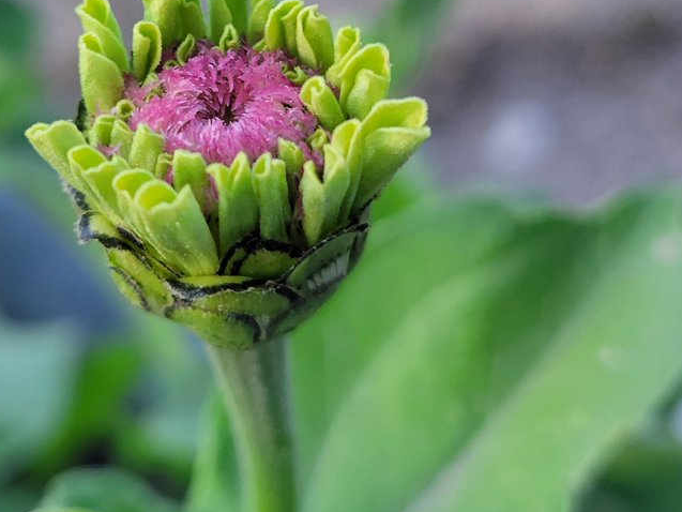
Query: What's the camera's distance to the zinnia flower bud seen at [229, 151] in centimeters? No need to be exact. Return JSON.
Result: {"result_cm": 12}
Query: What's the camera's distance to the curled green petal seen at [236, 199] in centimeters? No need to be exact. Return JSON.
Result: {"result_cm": 11}
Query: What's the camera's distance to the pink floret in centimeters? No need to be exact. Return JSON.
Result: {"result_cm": 12}
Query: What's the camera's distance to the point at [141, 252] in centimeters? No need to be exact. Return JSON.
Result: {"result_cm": 12}
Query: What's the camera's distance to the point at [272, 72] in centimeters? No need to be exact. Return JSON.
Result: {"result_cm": 12}
